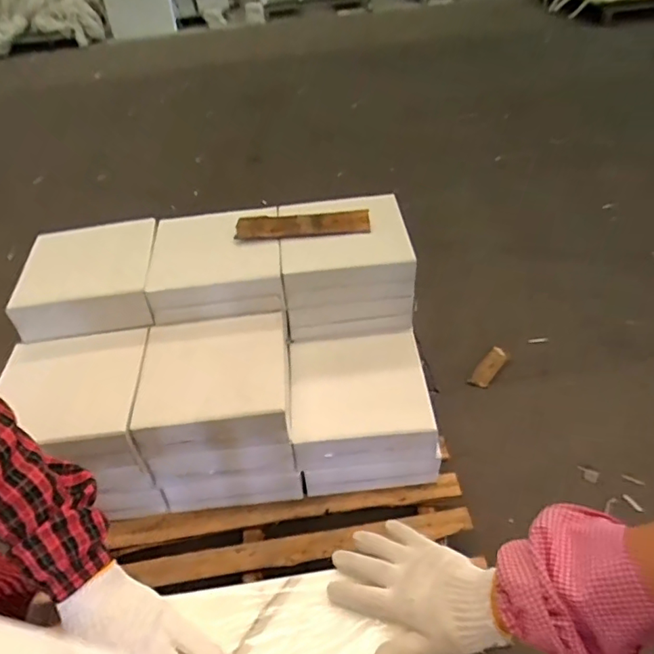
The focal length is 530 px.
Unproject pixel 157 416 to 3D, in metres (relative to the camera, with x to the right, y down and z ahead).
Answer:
(-0.347, 0.184, 1.086)

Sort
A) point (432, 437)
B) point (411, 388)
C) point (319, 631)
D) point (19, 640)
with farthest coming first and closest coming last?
point (411, 388)
point (432, 437)
point (319, 631)
point (19, 640)

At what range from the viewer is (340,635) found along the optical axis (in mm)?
516

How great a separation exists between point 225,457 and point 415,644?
0.738 metres

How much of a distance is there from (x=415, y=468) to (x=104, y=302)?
847 millimetres

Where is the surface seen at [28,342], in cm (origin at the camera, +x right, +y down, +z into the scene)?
(-74.5, 3.8, 132.7)

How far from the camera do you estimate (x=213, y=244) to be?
141.1cm

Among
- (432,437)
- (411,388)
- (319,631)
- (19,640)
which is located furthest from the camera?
(411,388)

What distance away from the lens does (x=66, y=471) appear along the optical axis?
0.576 metres

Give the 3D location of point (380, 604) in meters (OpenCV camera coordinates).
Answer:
(0.053, 0.272, 0.521)

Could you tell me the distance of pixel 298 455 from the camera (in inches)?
45.95

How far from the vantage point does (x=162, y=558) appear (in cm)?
118.9

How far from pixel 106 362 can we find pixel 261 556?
0.567 metres

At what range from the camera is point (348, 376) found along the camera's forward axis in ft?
4.416

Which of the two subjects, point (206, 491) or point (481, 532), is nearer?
point (206, 491)

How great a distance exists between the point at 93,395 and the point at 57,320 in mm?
271

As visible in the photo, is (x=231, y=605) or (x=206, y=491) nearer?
(x=231, y=605)

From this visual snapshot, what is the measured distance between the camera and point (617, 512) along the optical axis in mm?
1371

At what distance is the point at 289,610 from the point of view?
537mm

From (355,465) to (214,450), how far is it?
32.1 centimetres

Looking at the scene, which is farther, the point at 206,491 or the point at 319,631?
the point at 206,491

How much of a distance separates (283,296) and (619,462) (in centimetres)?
114.0

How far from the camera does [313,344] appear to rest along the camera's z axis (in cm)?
134.8
